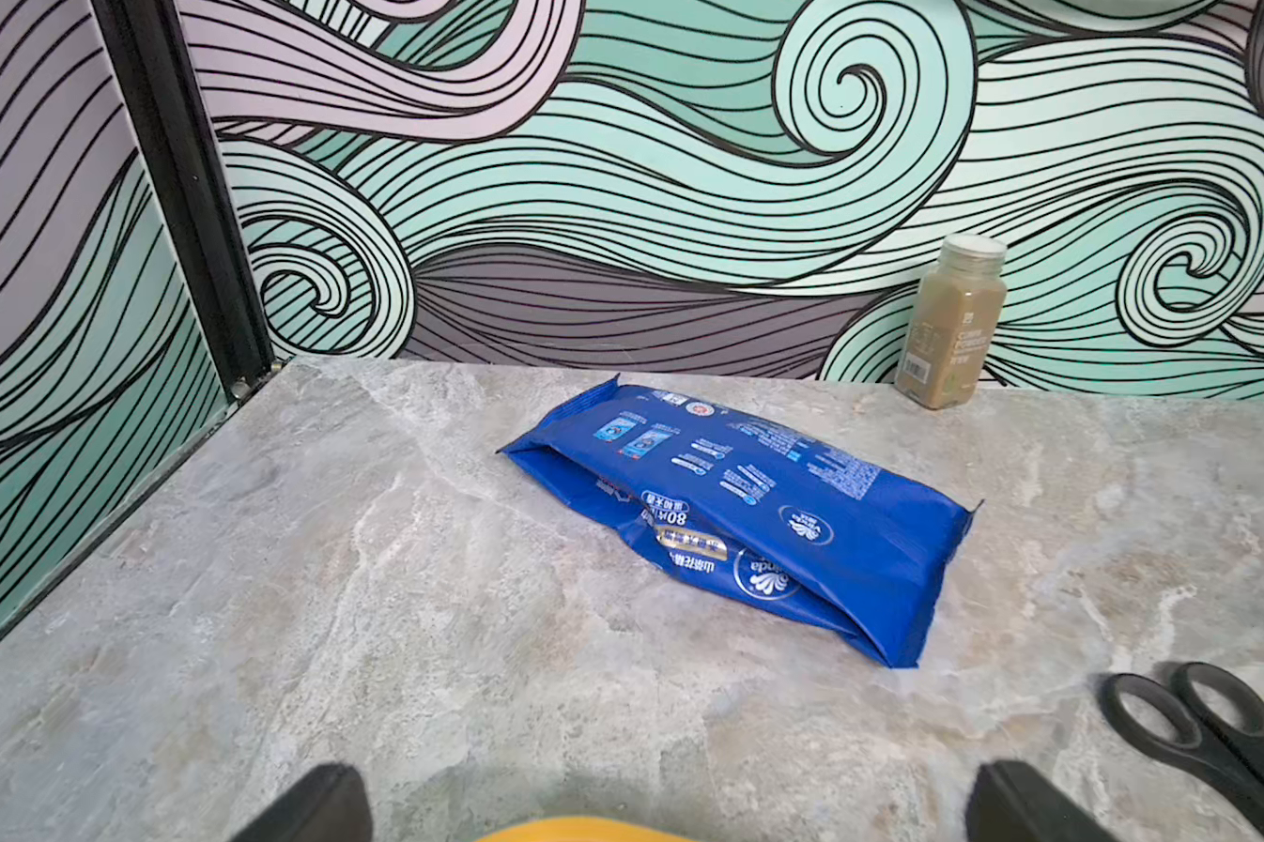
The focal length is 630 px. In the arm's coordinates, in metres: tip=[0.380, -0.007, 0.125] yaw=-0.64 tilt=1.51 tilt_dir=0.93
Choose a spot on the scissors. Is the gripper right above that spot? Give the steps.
Scissors: at (1215, 746)
Where the gripper would land: below the image
Offset right in the image ~ 0.212 m
Offset up in the image ~ 0.094 m
Image right, in the arm's axes = (cos(yaw), sin(yaw)) = (cos(-0.64), sin(-0.64)) = (0.802, -0.597)
Image up, in the arm's axes = (-sin(yaw), cos(yaw)) = (0.597, 0.802)
Move = offset right * image right + offset up * image up = 0.212 * (0.802, -0.597) + 0.094 * (0.597, 0.802) = (0.226, -0.051) m
Target = tip + move = (0.380, -0.007) + (0.226, -0.051) = (0.606, -0.058) m
Length of the move = sqrt(0.226**2 + (-0.051)**2) = 0.232 m
Lined up (within 0.02 m)? 0.232 >= 0.02, so no
